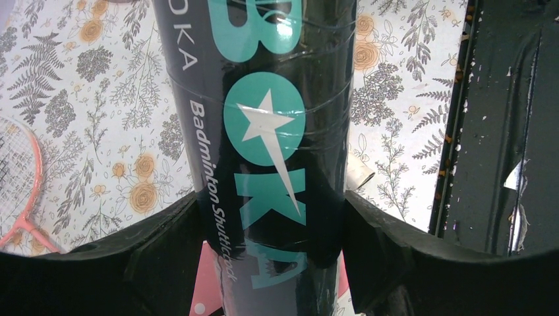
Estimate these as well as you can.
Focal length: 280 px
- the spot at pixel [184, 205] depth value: 0.11m
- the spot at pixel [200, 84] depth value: 0.08m
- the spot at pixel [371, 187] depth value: 0.31m
